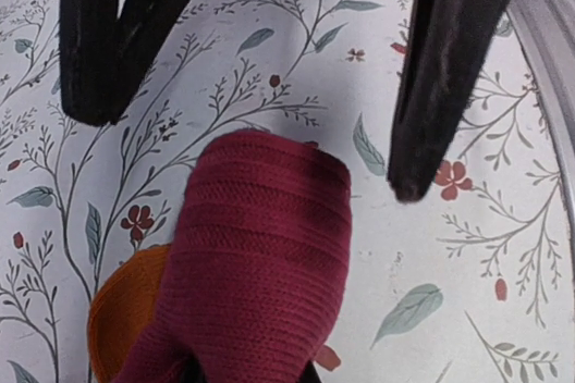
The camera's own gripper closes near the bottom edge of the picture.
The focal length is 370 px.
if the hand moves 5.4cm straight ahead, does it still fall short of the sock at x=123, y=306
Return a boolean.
false
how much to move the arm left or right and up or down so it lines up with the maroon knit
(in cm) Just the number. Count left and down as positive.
(+0.0, -3.0)
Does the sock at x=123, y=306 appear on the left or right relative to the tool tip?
left
